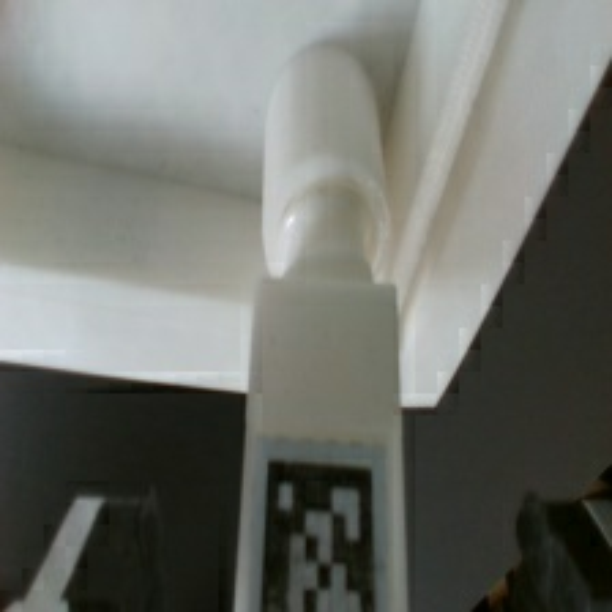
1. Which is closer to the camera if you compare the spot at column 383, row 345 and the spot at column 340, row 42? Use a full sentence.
Looking at the spot at column 383, row 345 and the spot at column 340, row 42, what sits nearer the lens is the spot at column 383, row 345.
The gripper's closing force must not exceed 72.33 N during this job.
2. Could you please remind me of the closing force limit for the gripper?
The gripper's closing force limit is 72.33 N.
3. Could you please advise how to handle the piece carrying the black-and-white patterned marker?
Hold it by its plain sides so the marker stays clean and uncovered.
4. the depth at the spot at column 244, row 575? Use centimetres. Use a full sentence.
Along the camera's viewing axis, the spot at column 244, row 575 is 8.0 centimeters out.
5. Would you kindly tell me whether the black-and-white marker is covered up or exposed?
The part of the marker in view is exposed.
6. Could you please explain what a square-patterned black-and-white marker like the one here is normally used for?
It is normally used to let a camera identify an object and track its position.
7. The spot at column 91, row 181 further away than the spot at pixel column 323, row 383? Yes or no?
yes
